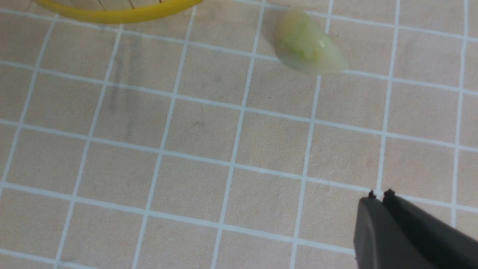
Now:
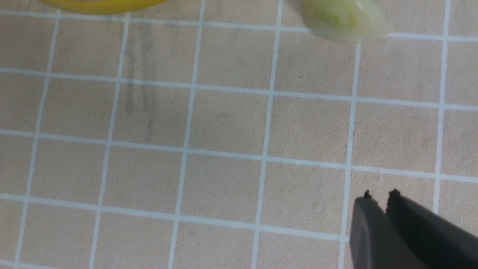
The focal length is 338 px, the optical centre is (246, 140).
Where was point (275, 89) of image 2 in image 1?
[247, 105]
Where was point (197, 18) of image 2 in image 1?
[183, 38]
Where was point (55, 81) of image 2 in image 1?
[42, 76]
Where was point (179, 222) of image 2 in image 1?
[148, 216]
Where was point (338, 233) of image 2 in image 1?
[292, 235]
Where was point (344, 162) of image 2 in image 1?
[301, 173]
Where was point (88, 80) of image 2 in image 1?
[76, 80]
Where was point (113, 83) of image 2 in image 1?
[100, 85]
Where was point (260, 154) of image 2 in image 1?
[229, 160]
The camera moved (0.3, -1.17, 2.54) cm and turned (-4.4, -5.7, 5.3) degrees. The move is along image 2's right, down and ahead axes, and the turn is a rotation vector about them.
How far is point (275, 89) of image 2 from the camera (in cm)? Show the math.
In image 1: (247, 105)
Lens distortion: small
Without the rotation = (247, 105) rotated by (4.4, 5.7, -5.3) degrees = (276, 77)
Disparity in y = 77 - 89 = -12 px
Pixels from centre = 77 - 140 = -63 px
Depth = (focal length * move down - pixels from centre * move ahead) / disparity = (338 * (-1.17) - (-63) * 2.54) / (-12) = (-395.46 - (-160.02)) / (-12) = -235.44 / (-12) = 19.6 cm
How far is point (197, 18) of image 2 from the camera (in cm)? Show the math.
In image 1: (183, 38)
Lens distortion: small
Without the rotation = (183, 38) rotated by (4.4, 5.7, -5.3) degrees = (206, 16)
Disparity in x = 206 - 197 = 9 px, too small to triangulate
Depth ~ 21.3 cm
